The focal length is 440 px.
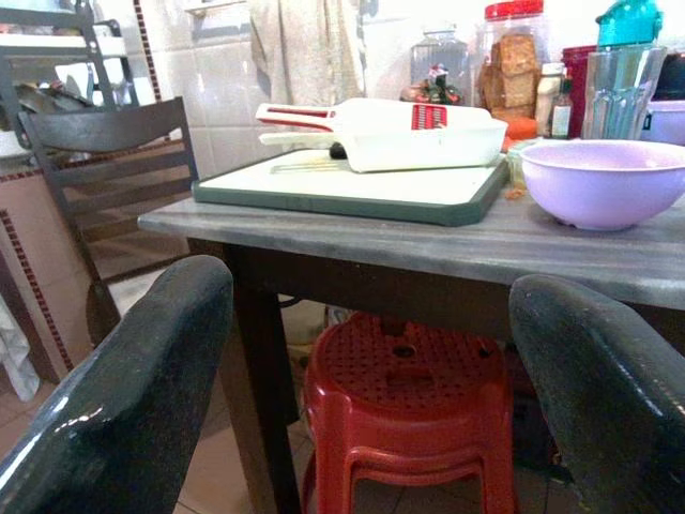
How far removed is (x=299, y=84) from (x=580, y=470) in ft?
3.733

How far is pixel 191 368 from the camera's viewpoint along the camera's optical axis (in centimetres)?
7.5

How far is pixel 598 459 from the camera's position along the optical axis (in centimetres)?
7.0

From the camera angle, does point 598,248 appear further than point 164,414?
Yes

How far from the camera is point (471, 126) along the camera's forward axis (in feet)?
1.786

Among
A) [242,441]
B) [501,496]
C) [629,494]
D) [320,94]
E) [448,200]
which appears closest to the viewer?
[629,494]

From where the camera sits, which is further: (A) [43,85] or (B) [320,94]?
(A) [43,85]

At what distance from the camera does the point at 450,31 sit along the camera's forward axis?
90.8 centimetres

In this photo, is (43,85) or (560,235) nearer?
(560,235)

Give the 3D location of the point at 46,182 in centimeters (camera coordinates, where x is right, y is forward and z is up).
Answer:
(-74.2, 106.4, 18.0)

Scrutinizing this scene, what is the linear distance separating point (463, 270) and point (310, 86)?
86.6 cm

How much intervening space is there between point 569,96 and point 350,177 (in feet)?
1.578

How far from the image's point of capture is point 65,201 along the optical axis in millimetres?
1073

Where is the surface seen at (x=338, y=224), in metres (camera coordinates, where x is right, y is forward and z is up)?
(-0.010, 0.458, 0.033)

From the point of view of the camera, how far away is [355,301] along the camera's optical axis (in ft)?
1.543

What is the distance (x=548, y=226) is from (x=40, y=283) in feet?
4.043

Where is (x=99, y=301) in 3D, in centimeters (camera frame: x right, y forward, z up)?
(-58.0, 100.9, -10.6)

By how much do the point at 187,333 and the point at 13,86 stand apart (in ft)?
4.375

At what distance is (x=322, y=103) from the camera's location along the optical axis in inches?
42.78

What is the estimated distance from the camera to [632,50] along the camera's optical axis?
1.766 feet

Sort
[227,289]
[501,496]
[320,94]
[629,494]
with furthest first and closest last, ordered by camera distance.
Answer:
[320,94] > [501,496] > [227,289] > [629,494]

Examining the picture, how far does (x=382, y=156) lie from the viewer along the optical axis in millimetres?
565

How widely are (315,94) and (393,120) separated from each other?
0.558 m
